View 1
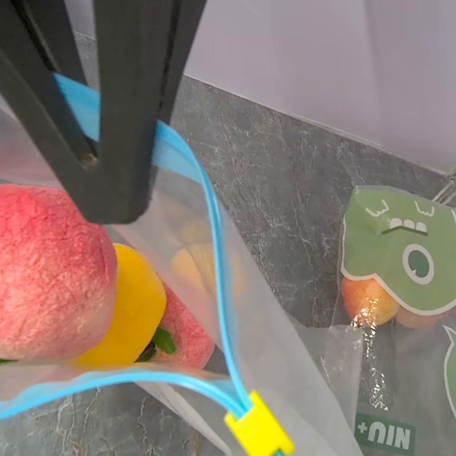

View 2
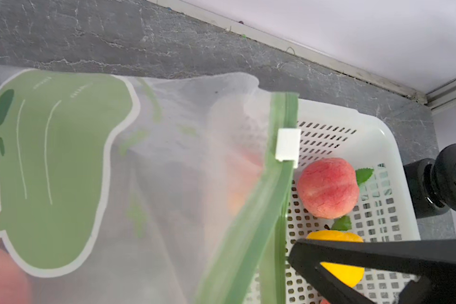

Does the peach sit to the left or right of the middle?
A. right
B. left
A. right
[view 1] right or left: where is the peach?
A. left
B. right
B. right
